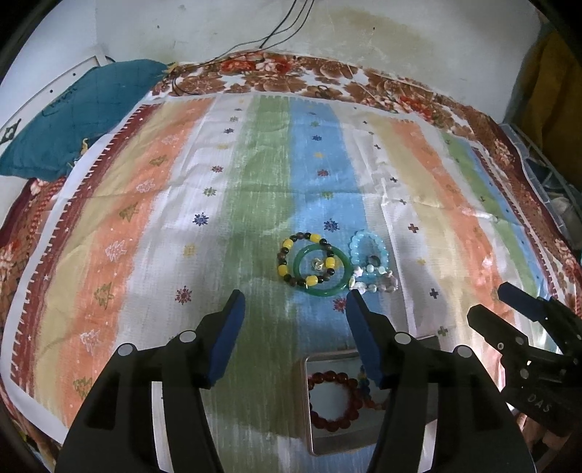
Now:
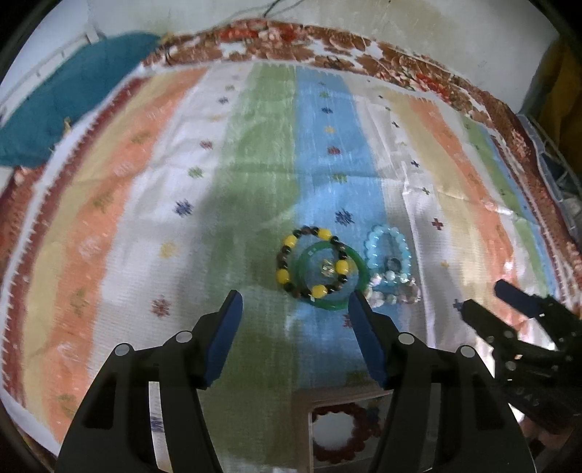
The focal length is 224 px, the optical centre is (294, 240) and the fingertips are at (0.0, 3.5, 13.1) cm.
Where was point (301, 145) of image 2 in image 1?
[295, 169]
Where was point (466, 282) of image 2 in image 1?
[443, 275]
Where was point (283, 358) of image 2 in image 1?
[284, 333]
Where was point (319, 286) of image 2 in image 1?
[311, 277]
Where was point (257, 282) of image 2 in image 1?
[262, 275]
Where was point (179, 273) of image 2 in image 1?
[199, 267]
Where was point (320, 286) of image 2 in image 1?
[312, 277]
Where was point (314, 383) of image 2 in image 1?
[310, 355]
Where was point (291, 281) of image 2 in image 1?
[289, 273]
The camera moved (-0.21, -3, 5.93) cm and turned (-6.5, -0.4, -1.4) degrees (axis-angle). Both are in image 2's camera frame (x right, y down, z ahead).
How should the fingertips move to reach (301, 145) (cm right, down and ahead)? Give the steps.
Same point in image 1: (295, 169)
Lens distortion: small
With the camera's turn undone = (295, 169) rotated by (6.5, 0.4, 1.4) degrees = (299, 140)
Disparity in y = 140 - 145 = -5 px, too small to triangulate
Depth by eye: about 30.4 cm
Right of the camera: about 0.9 cm
Down from the camera: about -13.8 cm
Offset = (right, down, depth) - fingertips = (0.9, -13.8, 30.4) - (0.0, 3.5, 13.1) = (0.9, -17.3, 17.3) cm
Between the fingers? no
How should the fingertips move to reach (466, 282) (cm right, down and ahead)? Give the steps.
Same point in image 1: (443, 275)
Lens distortion: too large to triangulate
Depth by eye: about 23.6 cm
Right of the camera: about 23.4 cm
Down from the camera: about 5.7 cm
Offset = (right, down, depth) - fingertips = (23.4, 5.7, 23.6) - (0.0, 3.5, 13.1) = (23.4, 2.2, 10.5) cm
Between the fingers? no
